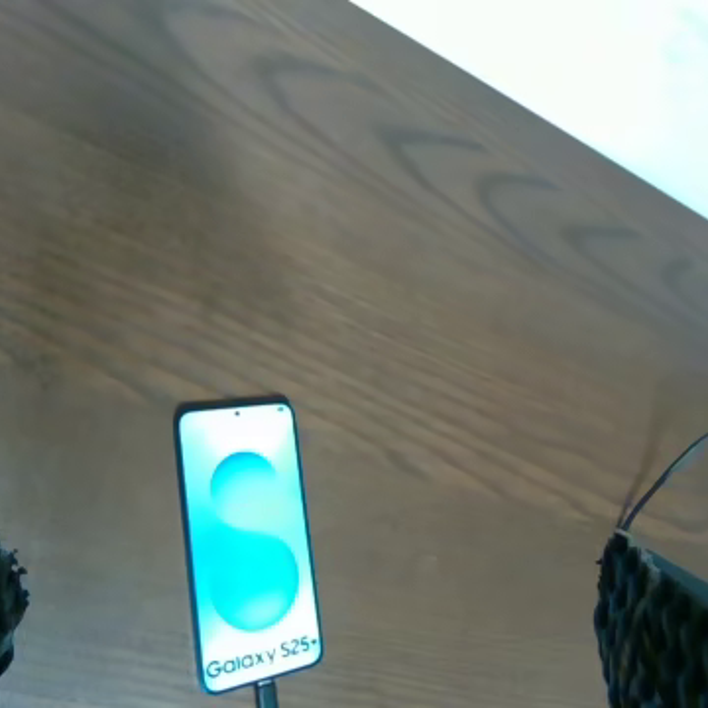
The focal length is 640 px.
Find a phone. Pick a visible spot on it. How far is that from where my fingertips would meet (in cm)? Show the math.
Where the fingertips would meet: at (309, 580), depth ≈ 9.5 cm
Phone: at (242, 494), depth ≈ 37.4 cm
Ahead = object depth - fingertip depth = 37.4 - 9.5 = 27.9 cm
Right of the fingertips ≈ -4.2 cm
Down from the fingertips ≈ 4.8 cm
Total distance = sqrt(ahead^2 + right^2 + down^2) = sqrt(27.9^2 + (-4.2)^2 + 4.8^2) = 28.6 cm
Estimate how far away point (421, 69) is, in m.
0.524
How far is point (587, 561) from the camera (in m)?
0.501
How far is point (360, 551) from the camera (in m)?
0.411
